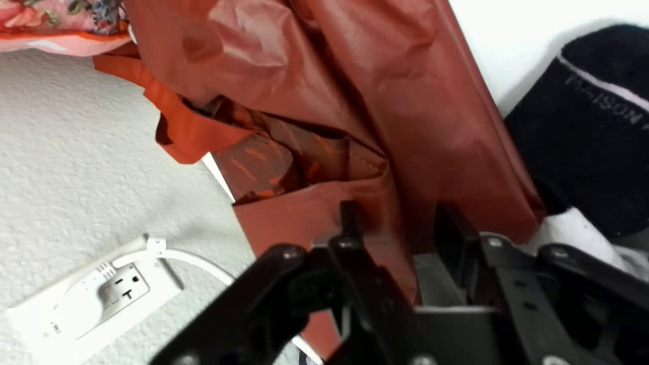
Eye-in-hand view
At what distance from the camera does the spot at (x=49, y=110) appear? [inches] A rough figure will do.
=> 15 inches
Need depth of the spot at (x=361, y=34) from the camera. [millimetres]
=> 152 millimetres
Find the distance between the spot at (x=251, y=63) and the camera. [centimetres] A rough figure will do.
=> 16 centimetres
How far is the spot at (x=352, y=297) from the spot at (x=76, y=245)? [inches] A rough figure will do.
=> 13 inches
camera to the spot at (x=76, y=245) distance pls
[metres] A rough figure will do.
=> 0.34 metres
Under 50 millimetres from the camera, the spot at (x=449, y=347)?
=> no
